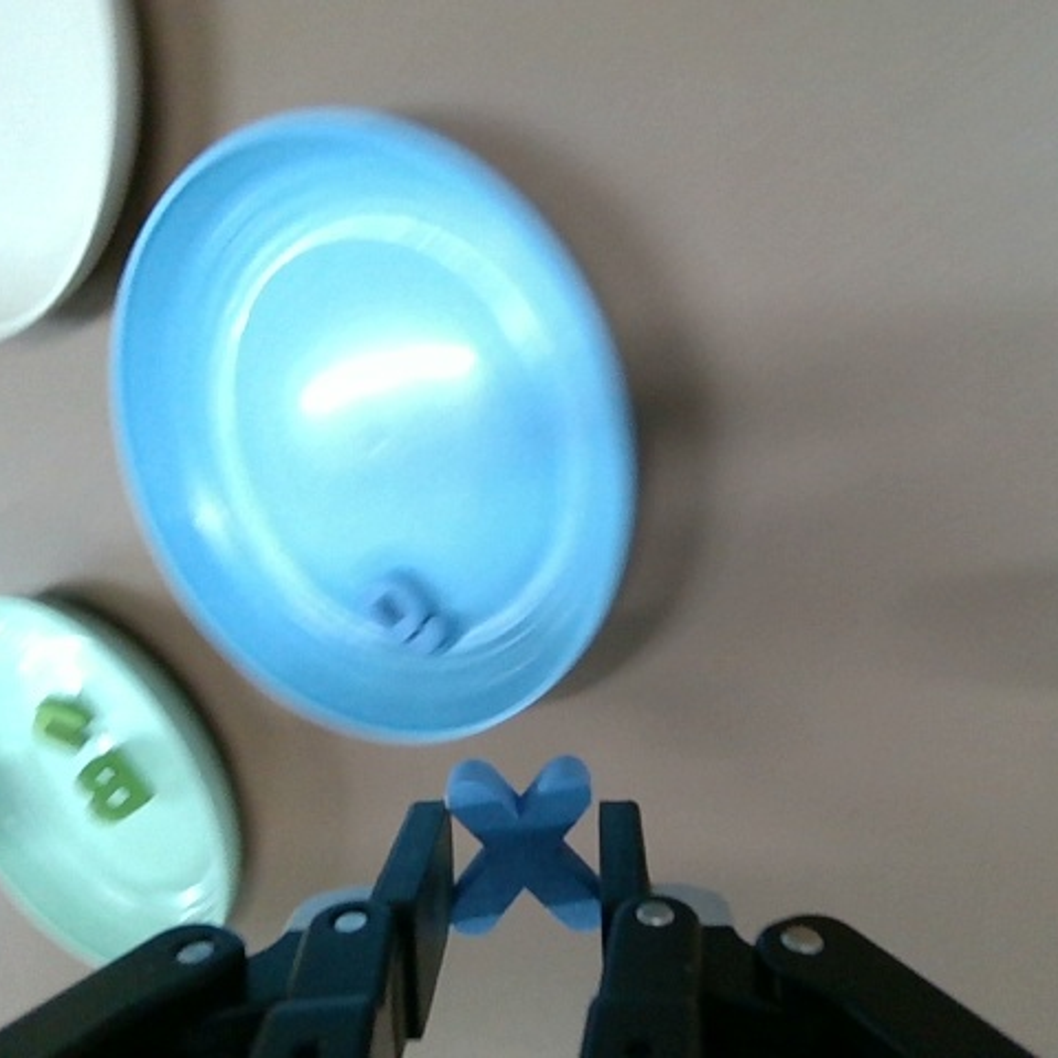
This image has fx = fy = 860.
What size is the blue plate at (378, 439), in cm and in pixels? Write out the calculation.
Real size ≈ 19.3 cm
Opposite edges: (254, 125), (493, 723)
Size in the image = √((493 − 254)² + (723 − 125)²) = 644 px
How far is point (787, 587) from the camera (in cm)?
24.5
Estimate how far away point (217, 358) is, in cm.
30.0
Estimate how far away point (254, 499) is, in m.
0.312
